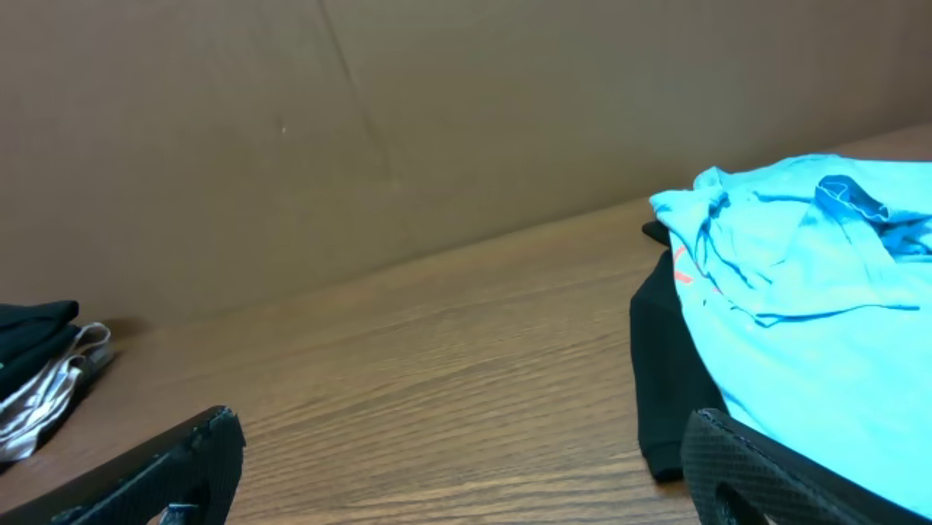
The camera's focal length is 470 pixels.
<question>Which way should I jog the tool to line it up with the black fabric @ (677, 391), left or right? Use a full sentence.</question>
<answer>Relative to my fingers, the black fabric @ (677, 391) is on my right.</answer>
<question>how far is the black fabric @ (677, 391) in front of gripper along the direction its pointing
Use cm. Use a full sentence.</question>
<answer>The fingertips would draw even with the black fabric @ (677, 391) after a forward move of 17.5 centimeters.</answer>
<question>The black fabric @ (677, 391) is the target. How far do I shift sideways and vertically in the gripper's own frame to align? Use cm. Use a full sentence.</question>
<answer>Move the gripper 14.1 centimeters to the right and 13.6 centimeters down.</answer>
